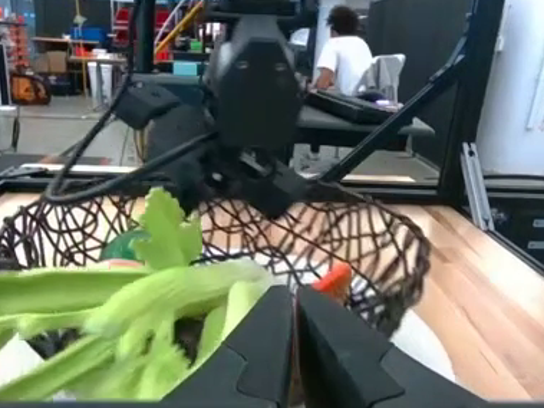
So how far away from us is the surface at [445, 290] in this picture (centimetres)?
53.2
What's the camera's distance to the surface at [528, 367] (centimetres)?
41.2
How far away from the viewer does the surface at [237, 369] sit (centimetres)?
6.4
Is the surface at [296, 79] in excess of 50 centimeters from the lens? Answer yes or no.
no
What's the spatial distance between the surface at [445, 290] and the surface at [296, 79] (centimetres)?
34.6
